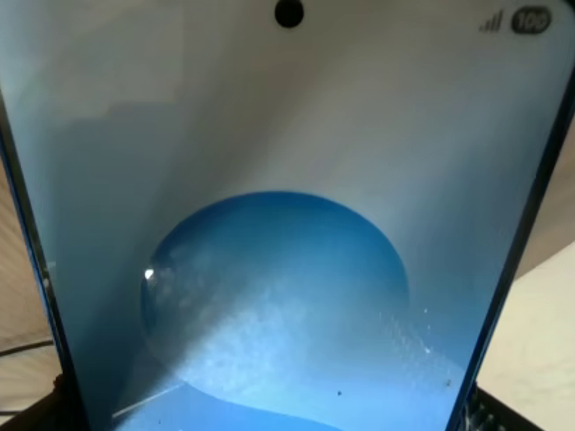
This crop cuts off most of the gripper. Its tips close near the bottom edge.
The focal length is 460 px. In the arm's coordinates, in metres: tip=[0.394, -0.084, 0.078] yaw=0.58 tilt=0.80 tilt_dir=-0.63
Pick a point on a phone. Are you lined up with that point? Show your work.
Phone: at (278, 158)
Spot straight below the gripper: (266, 411)
Gap right in the image ≈ 0.013 m
Gap up in the image ≈ 0.045 m
Image right, in the arm's axes = (cos(yaw), sin(yaw)) = (cos(0.58), sin(0.58)) = (0.836, 0.548)
Image up, in the arm's axes = (-sin(yaw), cos(yaw)) = (-0.548, 0.836)
Move = gap right × image right + gap up × image up = 0.013 × (0.836, 0.548) + 0.045 × (-0.548, 0.836) = (-0.014, 0.045) m
New position = tip + move = (0.394, -0.084) + (-0.014, 0.045) = (0.380, -0.039) m
Length of the move = √((-0.014)² + 0.045²) = 0.047 m
Lined up (within 0.02 m)? 0.047 ≥ 0.02, so no
